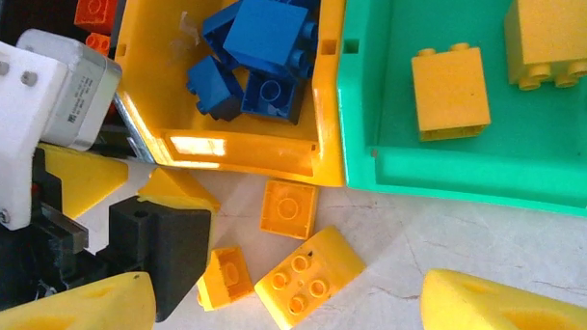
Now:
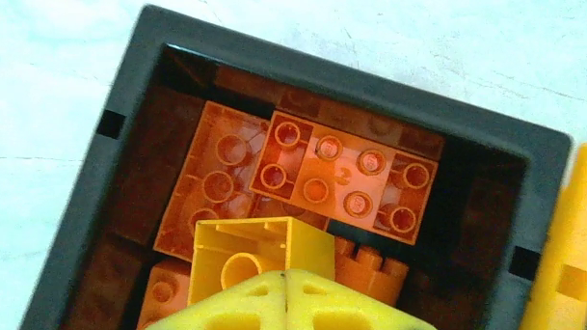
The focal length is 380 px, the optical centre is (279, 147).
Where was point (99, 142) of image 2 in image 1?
out of view
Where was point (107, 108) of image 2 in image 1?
out of view
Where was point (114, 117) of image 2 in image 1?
out of view
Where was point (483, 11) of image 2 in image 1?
out of view
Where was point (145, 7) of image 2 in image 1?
out of view
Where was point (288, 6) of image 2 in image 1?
out of view
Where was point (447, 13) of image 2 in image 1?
out of view
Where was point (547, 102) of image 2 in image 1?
out of view
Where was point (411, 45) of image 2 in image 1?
out of view
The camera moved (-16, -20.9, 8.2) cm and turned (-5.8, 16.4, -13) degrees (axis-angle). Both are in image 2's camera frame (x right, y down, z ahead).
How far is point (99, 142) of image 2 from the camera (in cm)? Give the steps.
Same point in image 1: out of view, so can't triangulate
Estimated depth ~ 10.1 cm
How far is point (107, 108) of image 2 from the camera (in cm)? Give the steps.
Same point in image 1: out of view, so can't triangulate
Estimated depth ~ 10.2 cm
